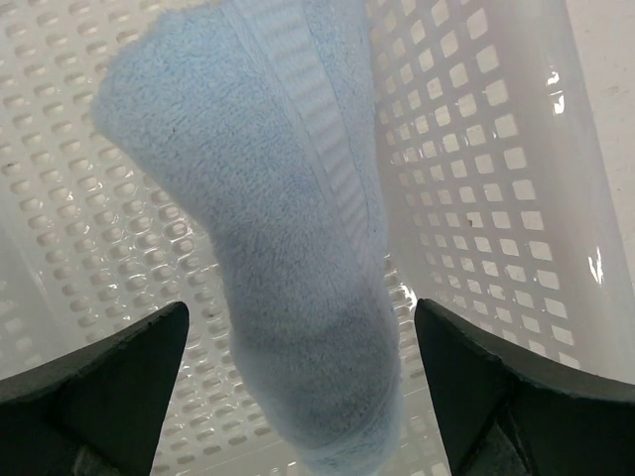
From the camera's point of view, is the rolled light blue towel at pixel [278, 218] more than 9 inches away?
Answer:
no
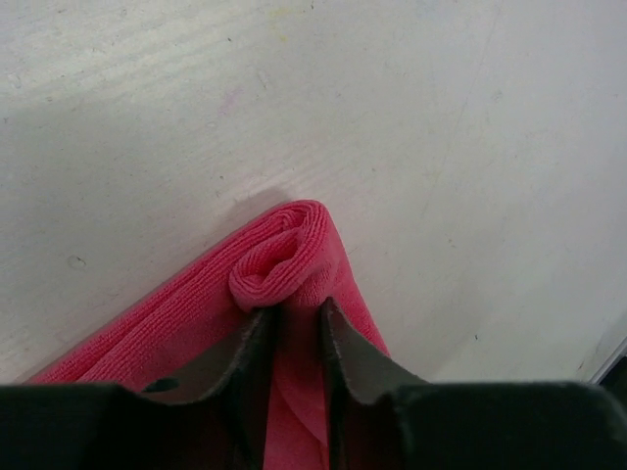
From the camera's point of view, is the small roll at pixel [279, 265] more than 10 inches away?
Answer:
no
